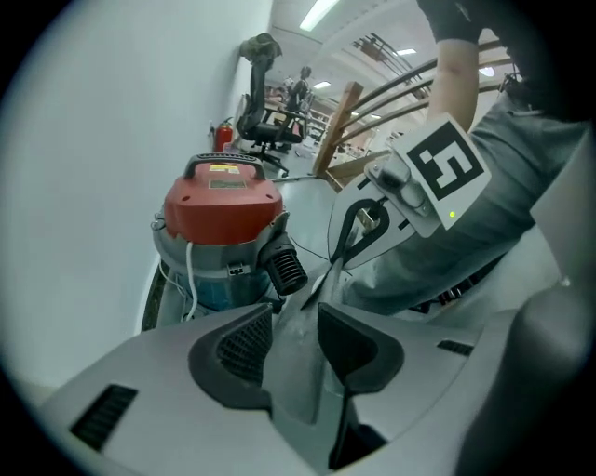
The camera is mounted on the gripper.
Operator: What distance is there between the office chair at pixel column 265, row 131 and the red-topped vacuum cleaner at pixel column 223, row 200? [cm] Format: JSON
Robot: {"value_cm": 130.6}
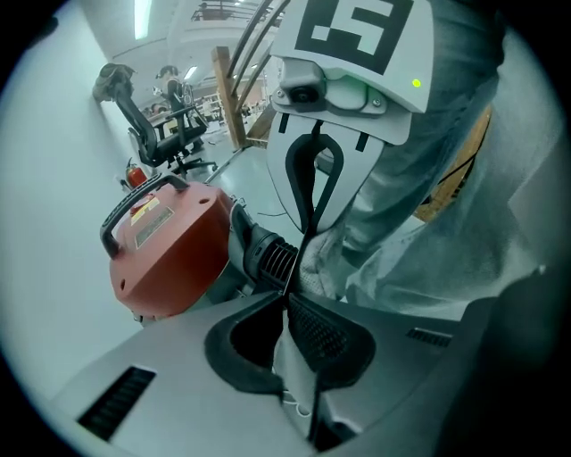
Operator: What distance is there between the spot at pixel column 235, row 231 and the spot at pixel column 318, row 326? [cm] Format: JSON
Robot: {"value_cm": 10.9}
